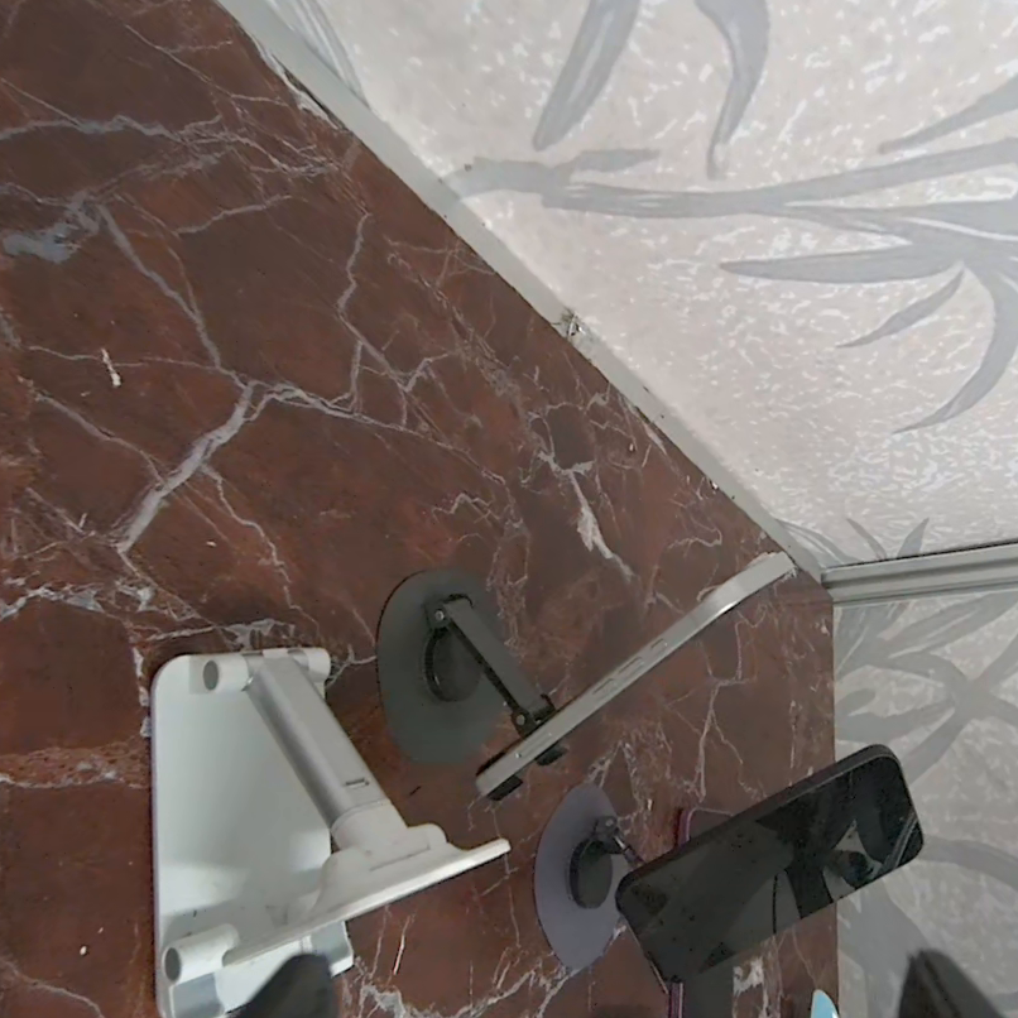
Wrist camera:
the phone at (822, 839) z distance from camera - 40.7 cm.
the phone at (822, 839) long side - 14.5 cm.
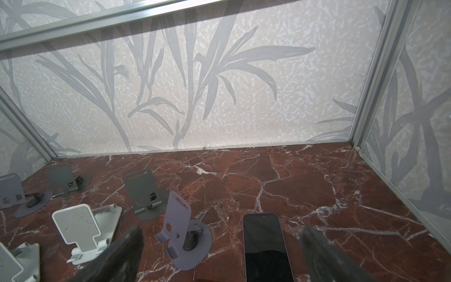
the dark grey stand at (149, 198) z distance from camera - 35.0 cm.
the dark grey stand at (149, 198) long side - 11.2 cm.
